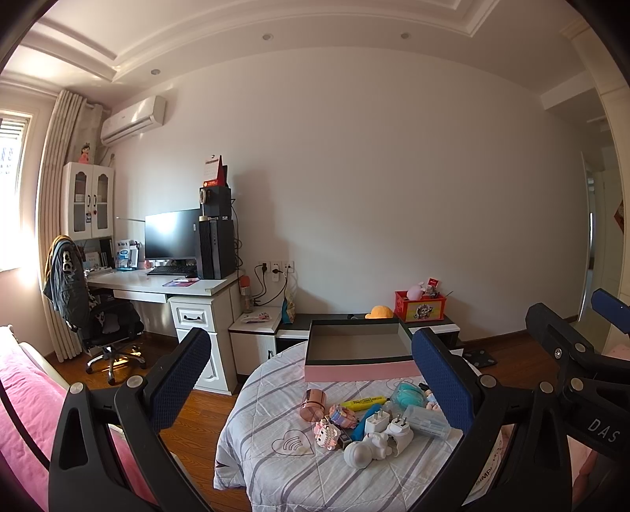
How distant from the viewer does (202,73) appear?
1.572 meters

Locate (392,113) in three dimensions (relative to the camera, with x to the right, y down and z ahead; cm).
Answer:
(63.0, -110.5, 152.7)

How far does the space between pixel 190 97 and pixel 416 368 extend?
242.2 centimetres

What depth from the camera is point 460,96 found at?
143.6cm

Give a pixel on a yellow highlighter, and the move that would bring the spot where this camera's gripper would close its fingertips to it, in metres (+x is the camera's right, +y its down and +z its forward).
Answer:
(364, 403), offset (0.107, 0.242, 0.268)

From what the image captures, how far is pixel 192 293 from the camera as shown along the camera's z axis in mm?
1212

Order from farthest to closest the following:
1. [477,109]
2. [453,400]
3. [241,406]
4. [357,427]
[477,109] → [241,406] → [357,427] → [453,400]

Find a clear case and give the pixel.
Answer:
[427,422]

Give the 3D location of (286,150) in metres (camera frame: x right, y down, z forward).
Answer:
(-0.166, -0.783, 1.621)

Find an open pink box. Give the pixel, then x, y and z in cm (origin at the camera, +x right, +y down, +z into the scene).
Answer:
[356, 370], at (10.5, 24.7, 48.9)

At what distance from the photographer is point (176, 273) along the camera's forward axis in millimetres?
1545

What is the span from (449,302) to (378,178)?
1103mm

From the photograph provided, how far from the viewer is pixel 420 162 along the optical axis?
5.115ft

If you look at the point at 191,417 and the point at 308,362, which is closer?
the point at 308,362

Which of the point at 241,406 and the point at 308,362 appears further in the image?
the point at 308,362

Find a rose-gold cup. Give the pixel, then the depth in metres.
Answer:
(313, 404), 0.374 metres

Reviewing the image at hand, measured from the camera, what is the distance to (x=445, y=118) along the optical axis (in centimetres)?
148.9

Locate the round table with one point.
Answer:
[276,473]

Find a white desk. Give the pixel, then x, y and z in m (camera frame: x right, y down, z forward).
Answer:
(158, 286), at (-0.936, 0.168, 1.283)

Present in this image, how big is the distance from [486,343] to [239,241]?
227.9 cm

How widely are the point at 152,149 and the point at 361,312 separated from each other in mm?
2272

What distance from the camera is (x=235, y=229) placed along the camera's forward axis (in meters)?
1.705

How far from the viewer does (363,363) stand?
0.487m
